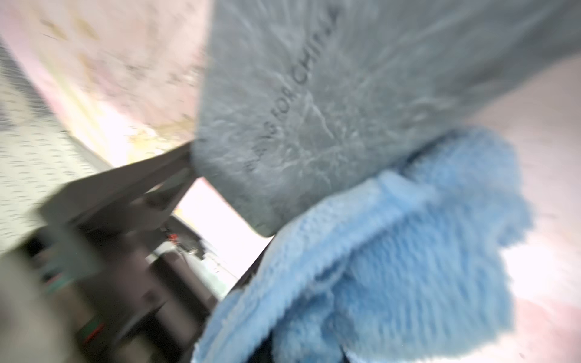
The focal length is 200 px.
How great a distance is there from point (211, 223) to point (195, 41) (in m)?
0.195

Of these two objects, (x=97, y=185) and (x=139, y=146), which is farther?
(x=139, y=146)

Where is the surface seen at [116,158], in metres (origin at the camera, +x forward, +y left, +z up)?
(0.327, 0.276, 0.032)

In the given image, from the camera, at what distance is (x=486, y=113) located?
67mm

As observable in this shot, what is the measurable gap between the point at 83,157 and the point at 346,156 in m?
0.620

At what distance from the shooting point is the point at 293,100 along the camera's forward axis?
2.38 inches

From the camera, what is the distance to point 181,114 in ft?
0.526

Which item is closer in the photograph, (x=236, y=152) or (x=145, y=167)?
(x=236, y=152)

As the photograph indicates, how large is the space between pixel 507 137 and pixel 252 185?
96 mm

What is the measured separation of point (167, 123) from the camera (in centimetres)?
18.0

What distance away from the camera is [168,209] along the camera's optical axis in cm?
15.0

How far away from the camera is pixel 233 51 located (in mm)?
63

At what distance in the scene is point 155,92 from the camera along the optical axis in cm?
16.3

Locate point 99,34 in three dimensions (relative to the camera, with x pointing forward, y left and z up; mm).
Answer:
(160, 148, 106)

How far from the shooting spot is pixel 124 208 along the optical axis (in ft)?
0.368

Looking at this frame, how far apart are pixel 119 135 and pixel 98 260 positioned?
0.751 feet

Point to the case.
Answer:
[346,94]

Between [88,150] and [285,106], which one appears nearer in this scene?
[285,106]
